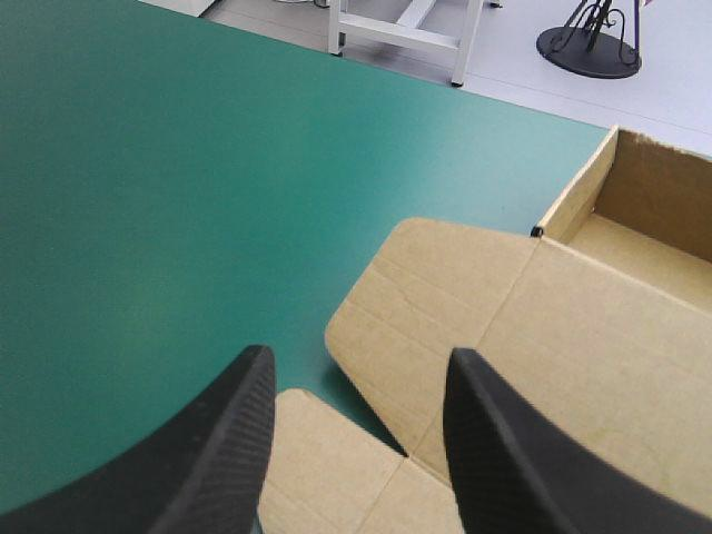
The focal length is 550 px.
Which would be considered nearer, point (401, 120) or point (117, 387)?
point (117, 387)

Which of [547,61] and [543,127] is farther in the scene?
[547,61]

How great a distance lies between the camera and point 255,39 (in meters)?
0.802

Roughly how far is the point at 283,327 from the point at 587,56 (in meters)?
2.404

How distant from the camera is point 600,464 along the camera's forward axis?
0.078m

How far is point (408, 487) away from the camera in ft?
1.160

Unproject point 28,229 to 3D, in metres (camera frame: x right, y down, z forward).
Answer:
(-0.295, -0.010, 0.501)

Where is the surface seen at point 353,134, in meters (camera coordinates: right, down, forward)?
(-0.002, -0.126, 0.648)

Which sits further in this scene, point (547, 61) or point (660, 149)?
point (547, 61)

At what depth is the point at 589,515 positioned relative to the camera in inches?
2.49

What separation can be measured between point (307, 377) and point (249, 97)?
40.7cm

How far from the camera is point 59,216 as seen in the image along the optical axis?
1.696ft

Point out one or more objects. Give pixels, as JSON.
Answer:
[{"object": "box", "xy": [579, 334]}]

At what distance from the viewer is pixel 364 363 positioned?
1.321 feet

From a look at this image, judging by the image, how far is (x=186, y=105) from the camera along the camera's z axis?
66.7 centimetres

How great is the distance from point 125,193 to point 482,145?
396mm

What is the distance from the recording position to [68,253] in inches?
19.10

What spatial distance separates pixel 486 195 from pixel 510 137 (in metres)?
0.123
